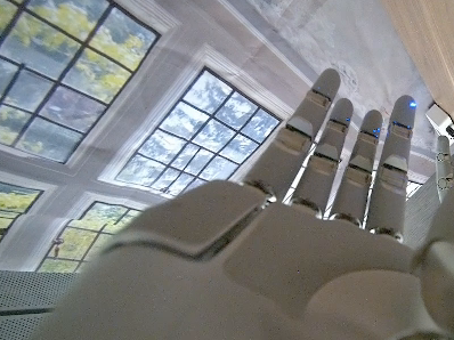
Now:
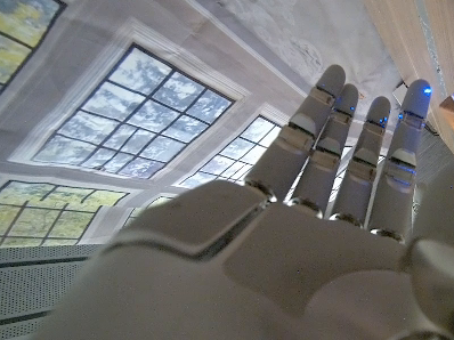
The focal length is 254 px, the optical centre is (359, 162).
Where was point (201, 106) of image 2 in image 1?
[253, 125]
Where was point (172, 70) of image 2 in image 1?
[233, 90]
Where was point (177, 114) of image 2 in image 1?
[233, 133]
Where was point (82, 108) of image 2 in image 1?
[160, 127]
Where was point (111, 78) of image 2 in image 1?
[184, 98]
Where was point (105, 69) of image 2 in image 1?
[181, 89]
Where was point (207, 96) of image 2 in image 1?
[259, 115]
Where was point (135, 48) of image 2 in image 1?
[205, 70]
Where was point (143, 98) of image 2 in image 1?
[207, 117]
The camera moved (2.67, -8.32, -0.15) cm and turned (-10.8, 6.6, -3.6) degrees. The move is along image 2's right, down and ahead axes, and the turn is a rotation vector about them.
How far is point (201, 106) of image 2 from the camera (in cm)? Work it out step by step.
Match in image 1: (253, 125)
Lens distortion: small, but non-square pixels can throw off triangulation
Depth by eye ≈ 47.6 cm
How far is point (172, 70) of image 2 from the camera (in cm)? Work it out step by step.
Match in image 1: (233, 90)
Lens distortion: small, but non-square pixels can throw off triangulation
Depth by eye ≈ 40.4 cm
